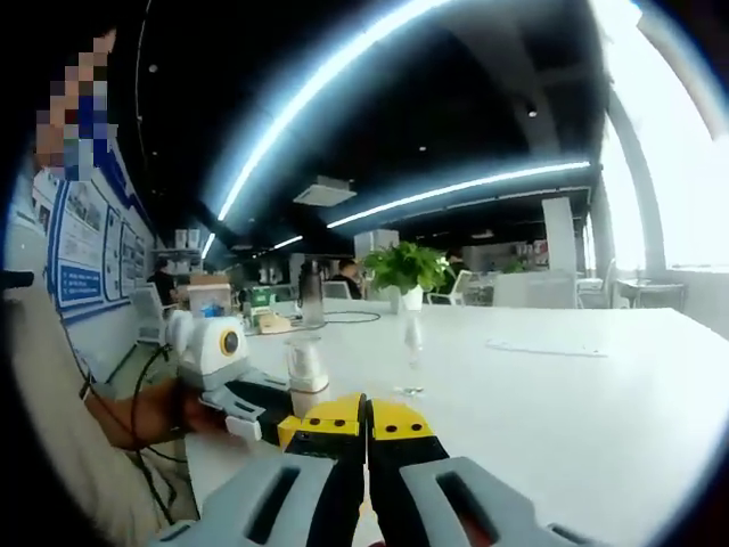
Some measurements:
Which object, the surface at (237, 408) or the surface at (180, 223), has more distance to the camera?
The surface at (180, 223)
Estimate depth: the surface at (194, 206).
3.79 metres
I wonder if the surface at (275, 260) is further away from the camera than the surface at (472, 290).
Yes
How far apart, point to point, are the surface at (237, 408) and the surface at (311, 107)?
2.74 metres
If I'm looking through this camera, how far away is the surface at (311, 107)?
2.02 metres
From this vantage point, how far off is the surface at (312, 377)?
0.17 metres
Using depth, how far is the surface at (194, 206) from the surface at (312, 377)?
5.37 metres
